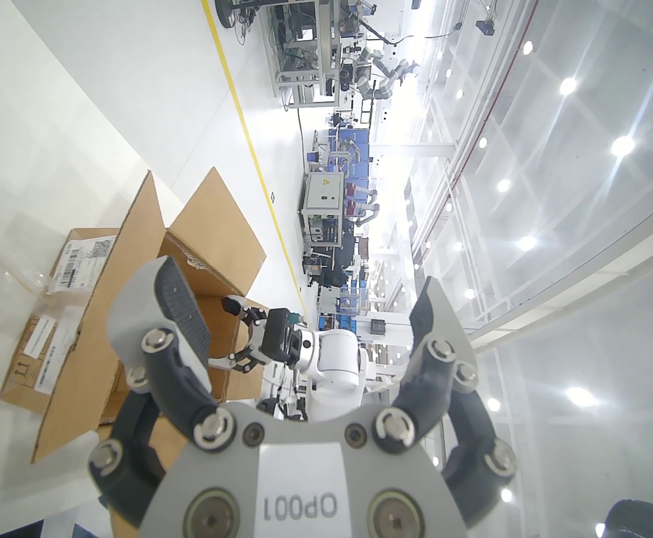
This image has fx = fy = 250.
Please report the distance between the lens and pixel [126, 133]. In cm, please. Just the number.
108
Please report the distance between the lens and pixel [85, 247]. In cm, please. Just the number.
35
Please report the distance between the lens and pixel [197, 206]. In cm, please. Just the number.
35
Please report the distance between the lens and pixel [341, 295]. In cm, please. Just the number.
683
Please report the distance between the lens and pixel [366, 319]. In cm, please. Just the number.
693
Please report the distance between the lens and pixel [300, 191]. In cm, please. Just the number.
481
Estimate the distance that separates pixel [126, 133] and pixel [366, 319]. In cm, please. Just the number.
669
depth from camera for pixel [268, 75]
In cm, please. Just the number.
280
